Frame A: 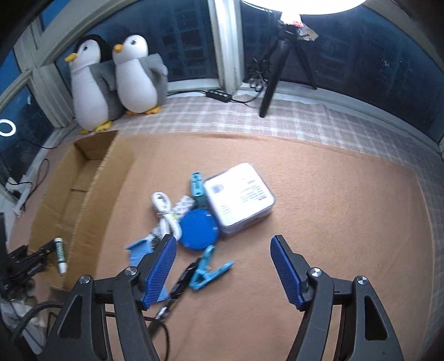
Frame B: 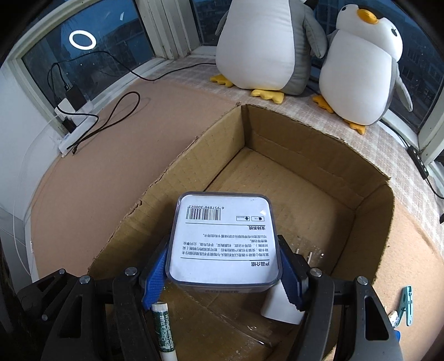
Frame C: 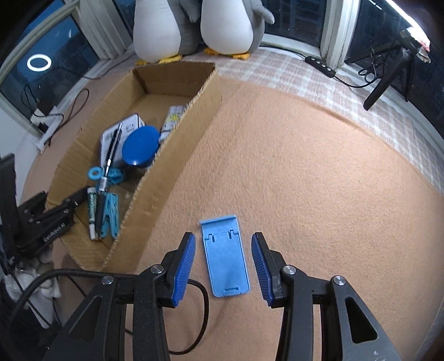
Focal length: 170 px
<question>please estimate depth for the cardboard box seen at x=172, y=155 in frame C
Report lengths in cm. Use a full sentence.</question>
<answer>The cardboard box seen at x=172, y=155 in frame C lies at roughly 15.3 cm from the camera.</answer>
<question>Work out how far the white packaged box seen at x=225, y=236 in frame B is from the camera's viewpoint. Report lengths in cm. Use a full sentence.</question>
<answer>From the look of it, the white packaged box seen at x=225, y=236 in frame B is 9.6 cm from the camera.</answer>
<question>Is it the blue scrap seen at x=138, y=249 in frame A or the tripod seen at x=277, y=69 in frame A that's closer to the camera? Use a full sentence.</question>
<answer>Of the blue scrap seen at x=138, y=249 in frame A and the tripod seen at x=277, y=69 in frame A, the camera is closer to the blue scrap.</answer>
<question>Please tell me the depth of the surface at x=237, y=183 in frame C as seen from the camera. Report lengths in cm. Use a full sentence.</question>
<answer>The surface at x=237, y=183 in frame C is at a depth of 17.8 cm.</answer>
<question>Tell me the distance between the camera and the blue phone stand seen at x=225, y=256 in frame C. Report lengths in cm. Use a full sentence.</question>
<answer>The distance between the lens and the blue phone stand seen at x=225, y=256 in frame C is 15.2 cm.</answer>
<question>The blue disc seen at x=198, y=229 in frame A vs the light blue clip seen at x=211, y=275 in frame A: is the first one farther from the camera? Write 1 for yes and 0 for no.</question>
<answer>1</answer>
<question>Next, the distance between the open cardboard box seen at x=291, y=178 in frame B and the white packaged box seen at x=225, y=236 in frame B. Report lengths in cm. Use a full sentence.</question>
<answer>The segment joining the open cardboard box seen at x=291, y=178 in frame B and the white packaged box seen at x=225, y=236 in frame B has a length of 11.1 cm.</answer>
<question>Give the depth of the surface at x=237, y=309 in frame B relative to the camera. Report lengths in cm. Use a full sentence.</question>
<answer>From where the picture was taken, the surface at x=237, y=309 in frame B is about 12.2 cm away.</answer>
